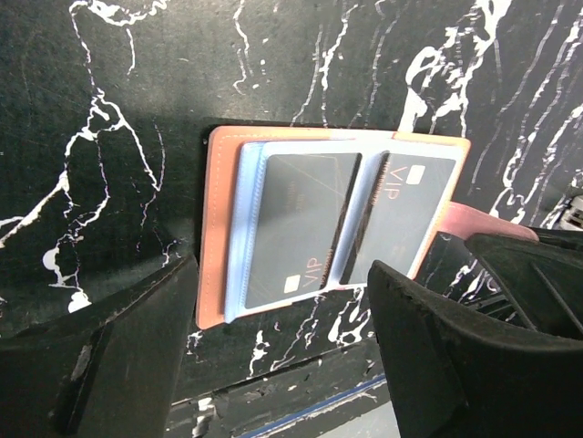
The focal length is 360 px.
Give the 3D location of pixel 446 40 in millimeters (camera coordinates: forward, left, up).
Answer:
(177, -81, 90)

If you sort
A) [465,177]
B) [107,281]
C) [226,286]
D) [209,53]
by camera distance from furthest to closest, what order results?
[465,177] > [226,286] > [107,281] > [209,53]

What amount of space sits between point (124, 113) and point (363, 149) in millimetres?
106

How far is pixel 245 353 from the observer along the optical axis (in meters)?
0.223

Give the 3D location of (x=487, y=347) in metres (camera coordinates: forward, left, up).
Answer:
(0.062, -0.036, -0.022)

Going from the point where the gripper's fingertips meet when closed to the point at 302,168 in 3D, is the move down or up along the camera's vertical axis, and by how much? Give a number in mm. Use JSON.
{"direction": "up", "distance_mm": 43}

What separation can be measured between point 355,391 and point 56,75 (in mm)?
336

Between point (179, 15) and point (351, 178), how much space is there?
10.3 cm

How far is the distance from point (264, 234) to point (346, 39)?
9.2 cm

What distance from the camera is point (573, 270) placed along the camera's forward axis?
191 millimetres

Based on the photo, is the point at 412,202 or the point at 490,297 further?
the point at 490,297

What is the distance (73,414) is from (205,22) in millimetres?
117

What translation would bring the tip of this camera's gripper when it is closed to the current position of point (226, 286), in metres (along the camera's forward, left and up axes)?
(0.025, 0.027, -0.013)

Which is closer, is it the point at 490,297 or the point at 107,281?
the point at 107,281

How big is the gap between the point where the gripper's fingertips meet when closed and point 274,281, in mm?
41

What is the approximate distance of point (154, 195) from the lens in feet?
0.464

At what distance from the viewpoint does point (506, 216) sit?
313 millimetres

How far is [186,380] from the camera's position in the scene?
0.679ft

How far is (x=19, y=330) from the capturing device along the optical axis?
141 millimetres

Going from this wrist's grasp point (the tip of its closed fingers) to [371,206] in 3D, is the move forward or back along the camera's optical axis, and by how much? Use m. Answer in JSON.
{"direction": "forward", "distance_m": 0.044}

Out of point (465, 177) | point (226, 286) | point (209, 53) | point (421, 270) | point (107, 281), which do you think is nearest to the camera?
point (209, 53)

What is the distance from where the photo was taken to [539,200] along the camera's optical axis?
0.333 m

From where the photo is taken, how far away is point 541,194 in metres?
0.328

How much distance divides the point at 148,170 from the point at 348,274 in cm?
13.1

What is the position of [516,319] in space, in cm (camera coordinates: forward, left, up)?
(42.8, -28.0, -11.9)

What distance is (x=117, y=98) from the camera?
0.387 feet
